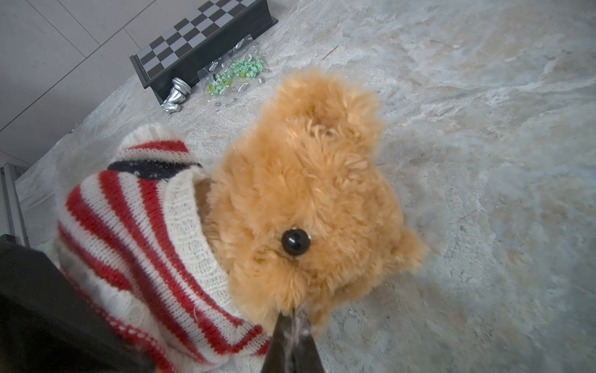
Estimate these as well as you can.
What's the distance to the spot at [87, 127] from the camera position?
15.8 inches
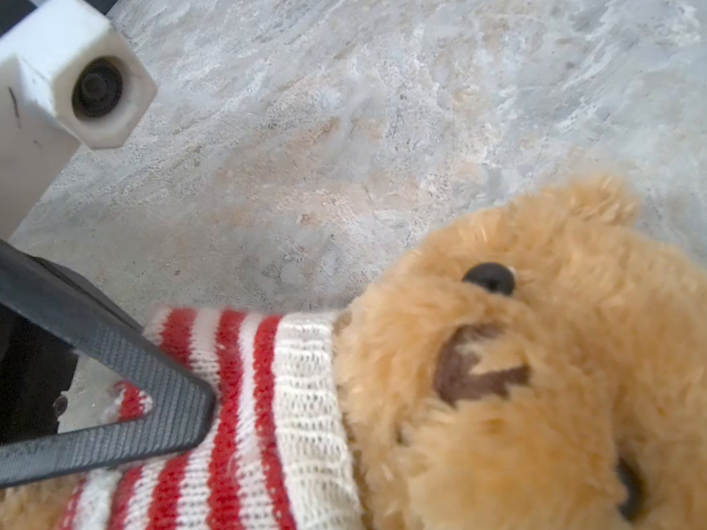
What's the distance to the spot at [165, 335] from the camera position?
4.8 inches
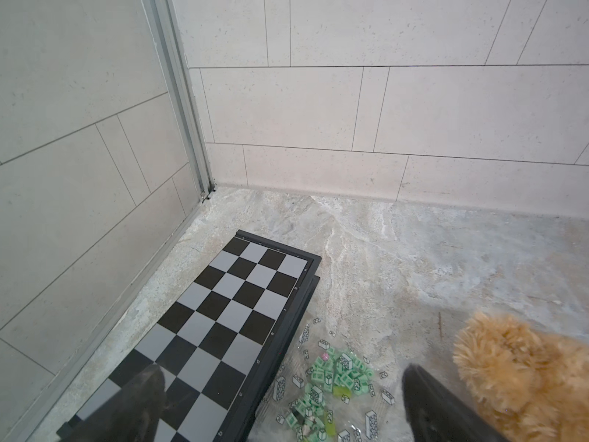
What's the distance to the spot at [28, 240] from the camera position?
9.8 inches
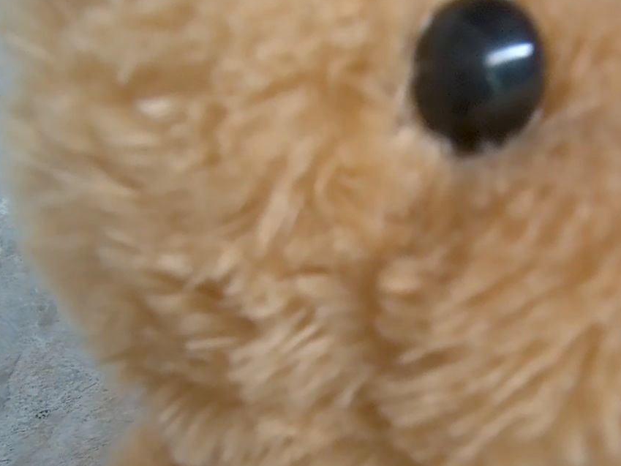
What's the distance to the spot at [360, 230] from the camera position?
2.1 inches
